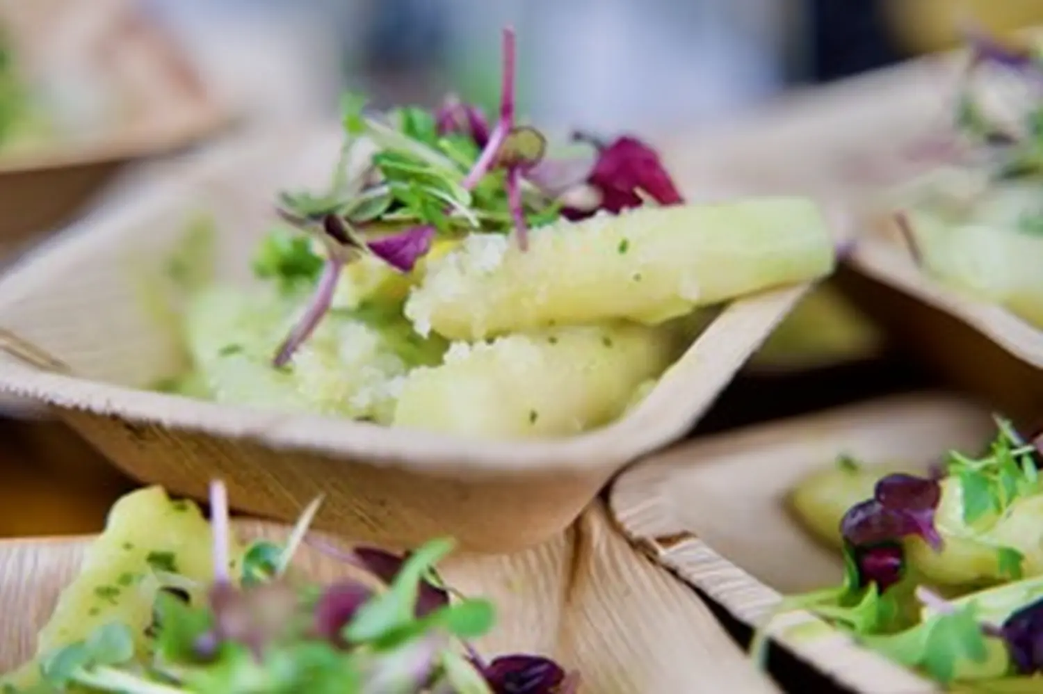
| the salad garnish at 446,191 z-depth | 357 mm |
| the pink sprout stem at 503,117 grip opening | 2 mm |
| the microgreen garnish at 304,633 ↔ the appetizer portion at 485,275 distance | 72 mm |
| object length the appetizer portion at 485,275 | 92 mm |
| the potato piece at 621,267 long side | 59 mm |
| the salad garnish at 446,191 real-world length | 59 mm |
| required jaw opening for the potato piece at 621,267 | 15 mm |
